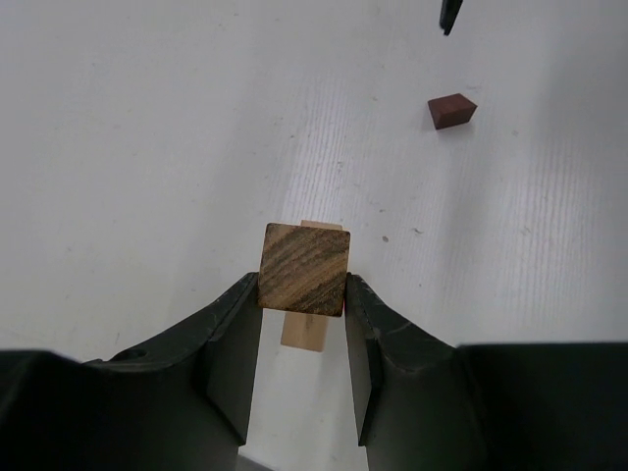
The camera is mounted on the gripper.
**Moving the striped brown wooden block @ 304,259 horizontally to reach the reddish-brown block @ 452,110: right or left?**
right

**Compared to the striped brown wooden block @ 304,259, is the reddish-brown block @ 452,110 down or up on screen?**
up

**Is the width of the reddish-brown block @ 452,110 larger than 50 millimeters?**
no

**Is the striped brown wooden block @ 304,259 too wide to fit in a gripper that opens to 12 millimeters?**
yes

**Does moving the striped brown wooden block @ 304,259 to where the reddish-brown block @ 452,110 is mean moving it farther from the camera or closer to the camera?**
farther

